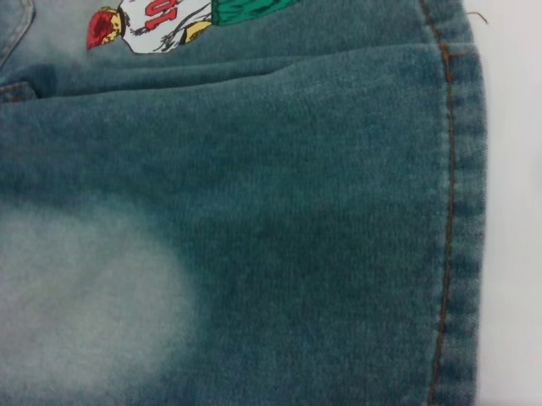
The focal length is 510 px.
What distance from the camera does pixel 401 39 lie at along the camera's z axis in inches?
9.40

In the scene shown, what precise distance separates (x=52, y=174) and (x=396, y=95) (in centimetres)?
18.2

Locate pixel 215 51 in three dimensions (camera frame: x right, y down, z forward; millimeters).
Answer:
(-33, -82, 274)

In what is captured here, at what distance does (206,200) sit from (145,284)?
0.049 meters

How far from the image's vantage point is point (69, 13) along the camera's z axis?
12.74 inches

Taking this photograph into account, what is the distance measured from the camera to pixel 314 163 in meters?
0.231

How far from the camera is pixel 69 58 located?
1.014 ft

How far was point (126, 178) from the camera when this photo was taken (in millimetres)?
260

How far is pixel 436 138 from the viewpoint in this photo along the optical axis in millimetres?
218

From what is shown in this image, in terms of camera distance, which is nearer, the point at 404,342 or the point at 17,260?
the point at 404,342

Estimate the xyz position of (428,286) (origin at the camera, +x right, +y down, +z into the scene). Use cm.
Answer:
(5.9, 3.2, 20.2)

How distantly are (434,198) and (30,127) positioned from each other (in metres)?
0.191

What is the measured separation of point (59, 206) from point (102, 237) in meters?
0.034

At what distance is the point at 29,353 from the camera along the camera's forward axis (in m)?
0.252

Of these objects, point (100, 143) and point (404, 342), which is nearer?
point (404, 342)

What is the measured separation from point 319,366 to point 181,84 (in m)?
0.148

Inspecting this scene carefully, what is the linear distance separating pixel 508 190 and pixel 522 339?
0.058 metres

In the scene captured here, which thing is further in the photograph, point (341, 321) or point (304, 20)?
point (304, 20)

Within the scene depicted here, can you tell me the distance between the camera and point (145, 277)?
9.63 inches

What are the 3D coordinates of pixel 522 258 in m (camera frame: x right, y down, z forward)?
(0.093, 0.021, 0.197)

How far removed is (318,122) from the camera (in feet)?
0.759
